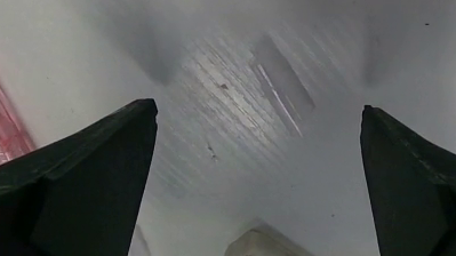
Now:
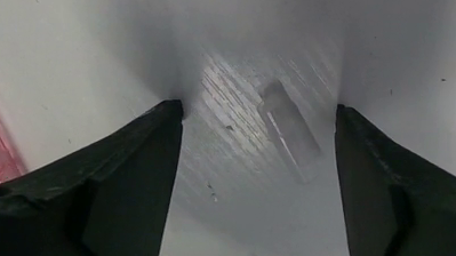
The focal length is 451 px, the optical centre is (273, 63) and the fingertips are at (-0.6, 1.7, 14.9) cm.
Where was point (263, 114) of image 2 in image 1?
[254, 68]
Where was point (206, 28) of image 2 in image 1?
out of view
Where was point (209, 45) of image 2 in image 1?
[199, 8]
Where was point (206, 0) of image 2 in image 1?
out of view
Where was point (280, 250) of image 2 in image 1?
[283, 211]
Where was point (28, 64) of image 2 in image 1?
[27, 35]
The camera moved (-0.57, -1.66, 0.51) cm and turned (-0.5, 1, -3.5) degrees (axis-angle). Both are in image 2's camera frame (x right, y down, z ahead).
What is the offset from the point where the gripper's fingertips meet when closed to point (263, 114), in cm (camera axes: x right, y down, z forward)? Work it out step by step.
Same point in image 1: (254, 68)
Lens distortion: small
With the camera's turn undone = (254, 68) rotated by (0.5, -1, 3.5) degrees = (246, 63)
Shift in y = 63 - 114 = -51 px
Pixels from centre = 63 - 63 = 0 px
Depth = (focal length × move down - pixels from centre × move ahead) / shift = (451 × (-1.66) - 0 × 0.51) / (-51) = (-748.66 - 0) / (-51) = -748.66 / (-51) = 14.7 cm
Right of the camera = (x - centre x) × depth / focal length = (263 - 273) × 14.7 / 451 = -0.3 cm
Down from the camera = (y - centre y) × depth / focal length = (114 - 63) × 14.7 / 451 = 1.7 cm
Offset = (right, down, depth) - fingertips = (-0.3, 1.7, 14.7) - (-0.6, 1.7, 14.9) = (0.3, 0.0, -0.2) cm
If I closed now, would that point be between the fingertips? yes
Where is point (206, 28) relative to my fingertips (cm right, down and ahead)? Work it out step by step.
Same point in image 1: out of view, so can't triangulate
Estimated depth ≈ 13.6 cm
Right of the camera = (x - centre x) × depth / focal length = (206 - 273) × 13.6 / 451 = -2.0 cm
Down from the camera = (y - centre y) × depth / focal length = (28 - 63) × 13.6 / 451 = -1.1 cm
Offset = (right, down, depth) - fingertips = (-2.0, -1.1, 13.6) - (-0.6, 1.7, 14.9) = (-1.4, -2.8, -1.3) cm
If I closed now, would that point be between the fingertips? no
